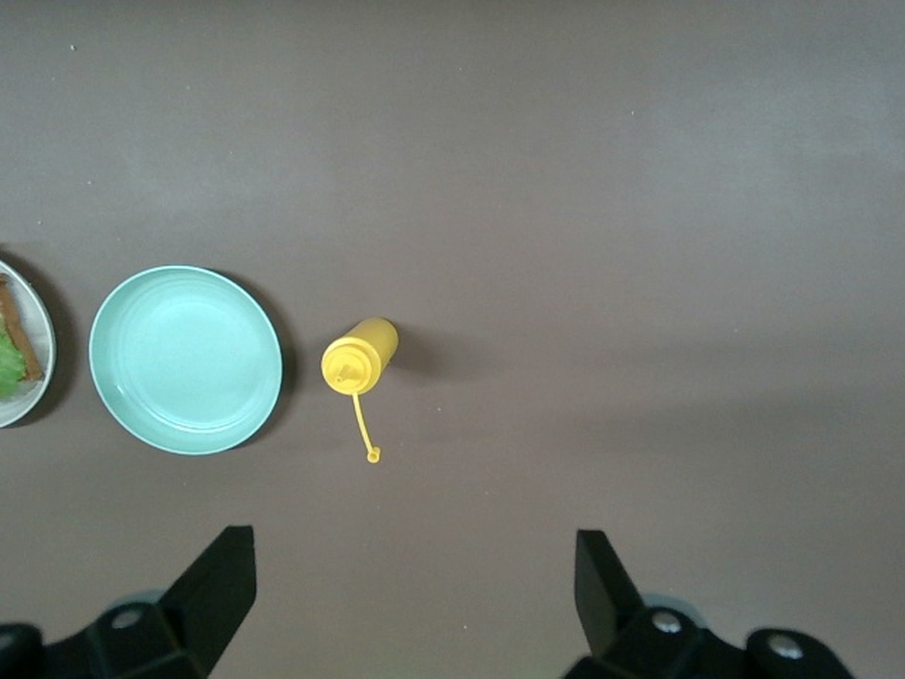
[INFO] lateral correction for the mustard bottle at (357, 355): left
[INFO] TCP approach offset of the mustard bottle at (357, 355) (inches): 10.5
